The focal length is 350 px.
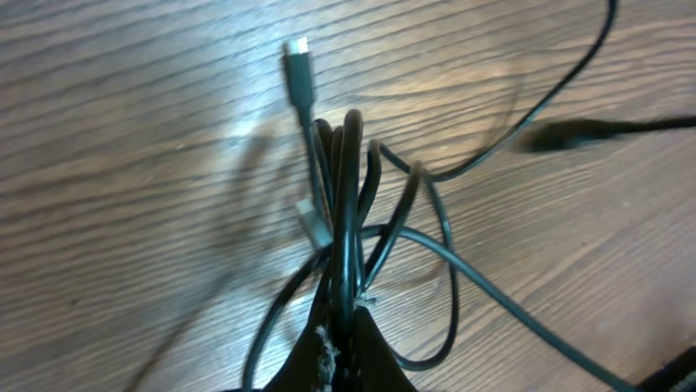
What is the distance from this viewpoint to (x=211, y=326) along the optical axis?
0.610 feet

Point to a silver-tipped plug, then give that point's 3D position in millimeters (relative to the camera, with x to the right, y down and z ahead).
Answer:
(296, 51), at (-25, -70, 170)

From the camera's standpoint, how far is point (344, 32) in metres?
0.176

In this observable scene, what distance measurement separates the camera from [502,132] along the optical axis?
22.9 centimetres

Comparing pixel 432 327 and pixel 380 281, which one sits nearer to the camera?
pixel 380 281

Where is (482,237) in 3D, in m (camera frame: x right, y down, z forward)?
(0.092, 0.028, 0.244)

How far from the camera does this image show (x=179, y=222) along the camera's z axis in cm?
16.8

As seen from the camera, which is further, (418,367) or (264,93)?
(418,367)

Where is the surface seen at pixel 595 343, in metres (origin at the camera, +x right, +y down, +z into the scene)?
(0.234, 0.139, 0.331)

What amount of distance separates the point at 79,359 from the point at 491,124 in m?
0.257

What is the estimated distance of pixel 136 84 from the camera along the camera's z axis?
14.9 centimetres

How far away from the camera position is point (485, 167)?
23.1 cm

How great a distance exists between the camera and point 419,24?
190mm

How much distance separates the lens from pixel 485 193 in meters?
0.236

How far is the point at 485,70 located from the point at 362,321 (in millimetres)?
187

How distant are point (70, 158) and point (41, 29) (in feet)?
0.161

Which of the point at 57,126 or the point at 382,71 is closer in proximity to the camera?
the point at 57,126

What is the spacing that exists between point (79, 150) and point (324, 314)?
0.133 metres
